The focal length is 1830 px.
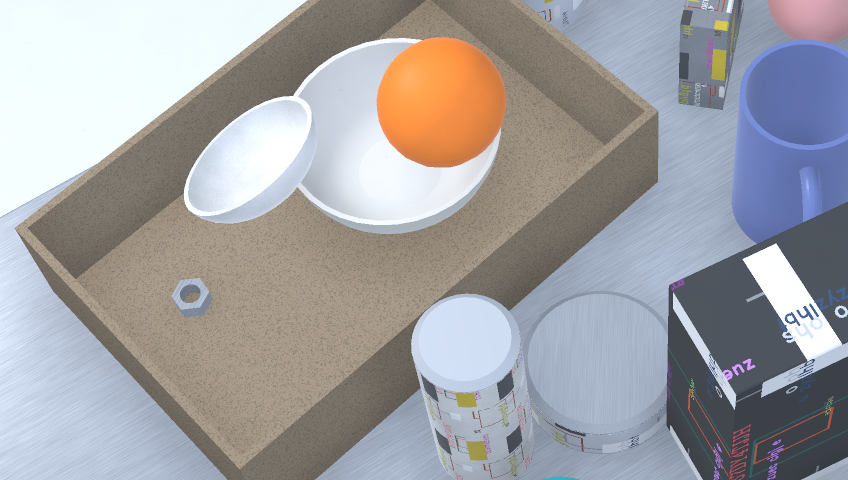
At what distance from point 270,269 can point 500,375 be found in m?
0.233

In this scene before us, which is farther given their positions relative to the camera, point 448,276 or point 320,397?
point 448,276

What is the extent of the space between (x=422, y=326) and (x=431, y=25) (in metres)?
0.305

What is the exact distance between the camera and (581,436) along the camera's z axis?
96.5 centimetres

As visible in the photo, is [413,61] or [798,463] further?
[413,61]

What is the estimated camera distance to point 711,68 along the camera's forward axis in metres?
1.050

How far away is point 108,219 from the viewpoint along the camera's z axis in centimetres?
105.7

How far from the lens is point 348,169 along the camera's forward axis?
1.083m

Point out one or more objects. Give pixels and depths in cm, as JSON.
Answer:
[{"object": "bowl", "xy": [253, 162], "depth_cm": 104.5}, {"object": "box", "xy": [707, 50], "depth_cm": 103.5}]

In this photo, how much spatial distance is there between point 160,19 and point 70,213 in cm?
136.6

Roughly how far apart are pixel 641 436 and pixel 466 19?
294 mm

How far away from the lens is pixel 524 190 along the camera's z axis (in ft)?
3.507

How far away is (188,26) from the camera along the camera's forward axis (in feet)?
7.705

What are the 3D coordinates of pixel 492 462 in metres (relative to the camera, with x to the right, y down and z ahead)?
(0.036, 0.115, 0.947)

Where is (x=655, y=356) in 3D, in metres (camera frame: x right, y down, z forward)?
(0.123, 0.062, 0.973)

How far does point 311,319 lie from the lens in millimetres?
1042

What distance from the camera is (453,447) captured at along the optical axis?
93.7cm

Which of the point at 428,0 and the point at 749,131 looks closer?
the point at 749,131
